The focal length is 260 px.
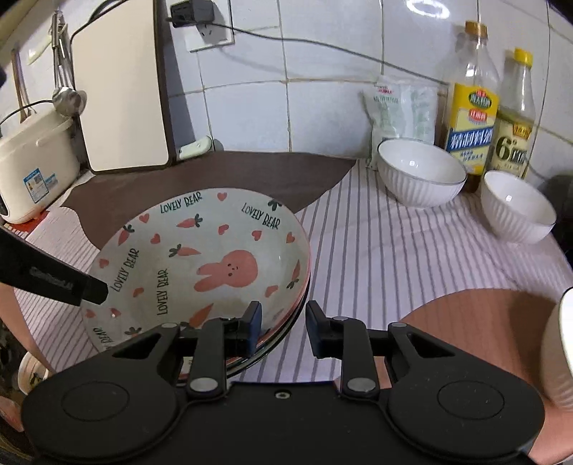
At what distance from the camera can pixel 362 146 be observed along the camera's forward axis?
1.332ft

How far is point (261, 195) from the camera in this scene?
0.250 meters

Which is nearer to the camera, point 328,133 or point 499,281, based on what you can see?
point 499,281

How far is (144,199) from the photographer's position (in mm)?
372

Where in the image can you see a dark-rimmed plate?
[278, 338]

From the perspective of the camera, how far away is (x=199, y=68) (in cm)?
36.9

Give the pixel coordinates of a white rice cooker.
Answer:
(32, 172)

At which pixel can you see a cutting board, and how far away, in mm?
(122,93), 373 mm

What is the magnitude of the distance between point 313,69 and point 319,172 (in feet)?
0.549

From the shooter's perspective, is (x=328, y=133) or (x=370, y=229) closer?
(x=370, y=229)

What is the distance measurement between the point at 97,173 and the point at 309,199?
50.5 centimetres

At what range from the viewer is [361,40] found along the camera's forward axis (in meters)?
0.286

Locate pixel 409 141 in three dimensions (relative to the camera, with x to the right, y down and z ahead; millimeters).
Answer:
(181, -151, 320)

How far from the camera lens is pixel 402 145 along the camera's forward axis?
1.050 feet

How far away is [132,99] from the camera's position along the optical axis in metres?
0.377

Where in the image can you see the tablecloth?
[376,250]

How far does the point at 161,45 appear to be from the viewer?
1.050 ft

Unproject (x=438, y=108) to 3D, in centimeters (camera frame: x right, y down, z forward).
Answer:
(24.3, -21.4, 31.3)

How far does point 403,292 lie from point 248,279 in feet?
0.448

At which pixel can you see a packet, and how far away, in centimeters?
[401, 111], 32.1 centimeters

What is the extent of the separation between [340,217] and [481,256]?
6.95 inches

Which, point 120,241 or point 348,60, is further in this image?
point 348,60
